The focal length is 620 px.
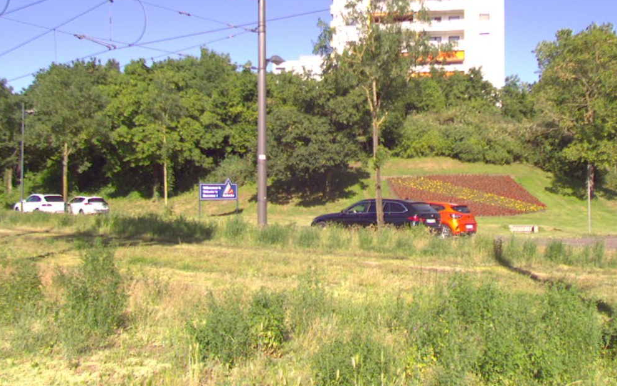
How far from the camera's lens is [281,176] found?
3845 cm

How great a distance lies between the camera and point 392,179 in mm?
43687

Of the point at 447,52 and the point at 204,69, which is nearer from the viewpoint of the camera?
the point at 447,52

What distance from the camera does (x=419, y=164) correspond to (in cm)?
4632

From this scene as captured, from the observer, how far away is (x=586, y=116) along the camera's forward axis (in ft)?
123

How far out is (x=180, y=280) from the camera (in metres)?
9.88

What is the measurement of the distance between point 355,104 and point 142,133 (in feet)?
56.2

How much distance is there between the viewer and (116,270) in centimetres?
862

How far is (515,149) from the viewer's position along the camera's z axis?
1792 inches

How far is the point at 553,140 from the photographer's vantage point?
45743 mm

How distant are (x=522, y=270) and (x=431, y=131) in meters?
37.1

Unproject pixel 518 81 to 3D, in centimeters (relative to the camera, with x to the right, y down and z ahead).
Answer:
(1998, -1028, 5812)

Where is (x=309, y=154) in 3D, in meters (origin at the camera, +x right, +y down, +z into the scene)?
(0.07, -2.16, 35.75)

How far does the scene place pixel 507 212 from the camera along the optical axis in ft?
117

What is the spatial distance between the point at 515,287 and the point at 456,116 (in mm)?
41850

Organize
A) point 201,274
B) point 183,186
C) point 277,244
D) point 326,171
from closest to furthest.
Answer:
point 201,274, point 277,244, point 326,171, point 183,186

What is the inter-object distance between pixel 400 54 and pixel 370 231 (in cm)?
522

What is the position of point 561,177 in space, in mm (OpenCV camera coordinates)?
(18511, -1081, 44610)

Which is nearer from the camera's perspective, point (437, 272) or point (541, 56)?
point (437, 272)

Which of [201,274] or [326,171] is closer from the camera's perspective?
[201,274]

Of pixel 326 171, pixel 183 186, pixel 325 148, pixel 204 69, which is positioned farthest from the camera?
pixel 204 69

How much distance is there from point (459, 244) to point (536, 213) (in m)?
24.6

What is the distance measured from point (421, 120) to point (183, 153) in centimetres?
1876
